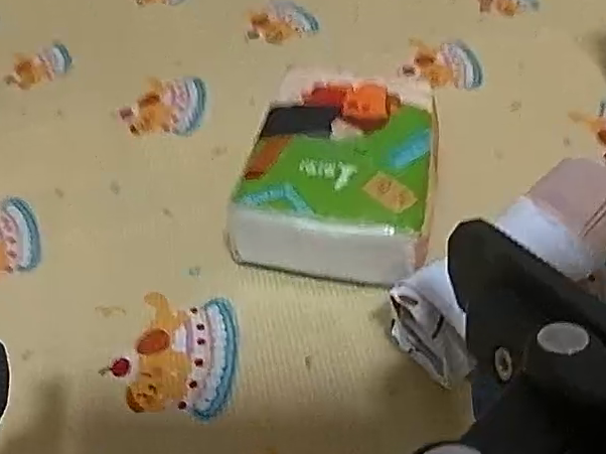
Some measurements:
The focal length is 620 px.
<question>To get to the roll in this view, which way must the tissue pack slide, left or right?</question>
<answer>Right</answer>
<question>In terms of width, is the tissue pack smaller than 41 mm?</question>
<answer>No</answer>
